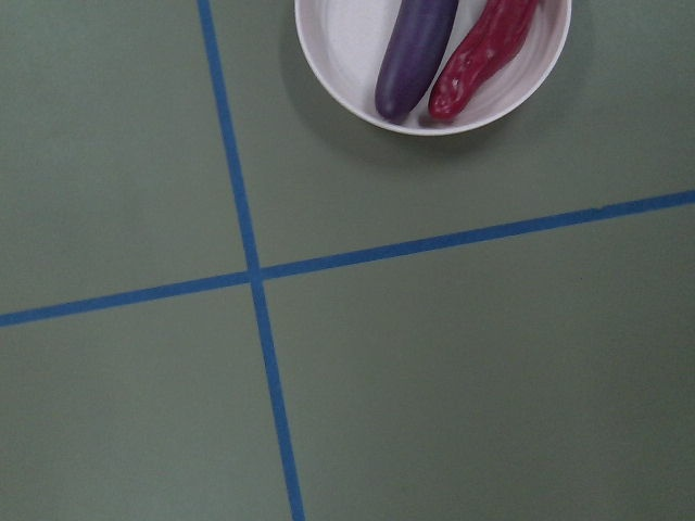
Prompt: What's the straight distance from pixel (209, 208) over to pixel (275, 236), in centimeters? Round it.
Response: Roughly 6 cm.

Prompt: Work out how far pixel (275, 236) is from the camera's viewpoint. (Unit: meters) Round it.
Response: Roughly 0.40 m.

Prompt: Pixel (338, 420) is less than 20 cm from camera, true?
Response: No.

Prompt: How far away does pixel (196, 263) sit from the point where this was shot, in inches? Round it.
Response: Roughly 16 in.

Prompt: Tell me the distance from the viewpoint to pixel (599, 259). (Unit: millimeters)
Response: Roughly 378 mm.

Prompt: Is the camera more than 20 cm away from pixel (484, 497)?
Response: Yes.

